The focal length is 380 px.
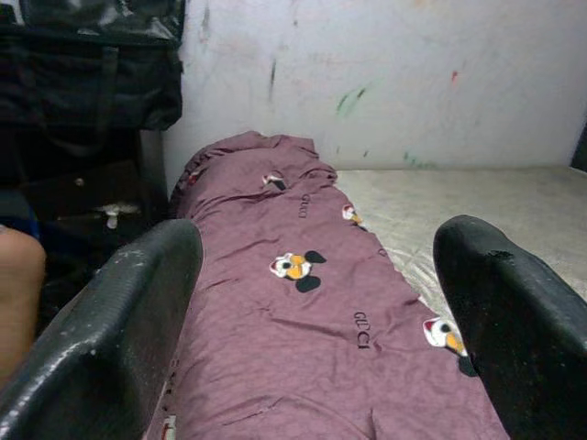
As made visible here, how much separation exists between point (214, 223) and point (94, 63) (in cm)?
45.3

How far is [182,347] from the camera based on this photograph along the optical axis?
658 mm

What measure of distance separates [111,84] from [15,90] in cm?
20.1

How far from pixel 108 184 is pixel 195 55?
0.53m

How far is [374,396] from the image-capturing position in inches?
21.06

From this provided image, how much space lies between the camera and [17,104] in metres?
0.84

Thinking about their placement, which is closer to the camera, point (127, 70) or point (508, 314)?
point (508, 314)

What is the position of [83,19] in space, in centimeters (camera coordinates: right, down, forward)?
(-61.9, -58.0, 108.0)

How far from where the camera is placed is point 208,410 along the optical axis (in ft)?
1.69

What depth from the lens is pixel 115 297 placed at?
0.06 metres

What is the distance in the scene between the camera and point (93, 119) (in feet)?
2.88

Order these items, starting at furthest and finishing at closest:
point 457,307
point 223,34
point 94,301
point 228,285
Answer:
point 223,34, point 228,285, point 457,307, point 94,301

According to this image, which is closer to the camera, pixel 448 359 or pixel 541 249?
pixel 448 359

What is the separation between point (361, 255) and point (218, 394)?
1.523 ft

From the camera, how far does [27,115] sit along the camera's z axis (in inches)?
33.41

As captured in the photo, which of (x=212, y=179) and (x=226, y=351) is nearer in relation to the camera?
(x=226, y=351)

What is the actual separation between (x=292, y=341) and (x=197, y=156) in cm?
87.7

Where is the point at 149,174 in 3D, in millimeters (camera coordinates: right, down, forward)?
(-417, -127, 1063)

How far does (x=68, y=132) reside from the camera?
0.88 meters

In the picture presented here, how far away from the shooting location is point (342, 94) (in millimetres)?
1389

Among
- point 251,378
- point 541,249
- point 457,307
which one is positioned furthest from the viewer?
point 541,249

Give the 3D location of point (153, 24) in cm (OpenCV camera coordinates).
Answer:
(-43.2, -59.1, 112.7)

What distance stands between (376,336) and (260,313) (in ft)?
0.69
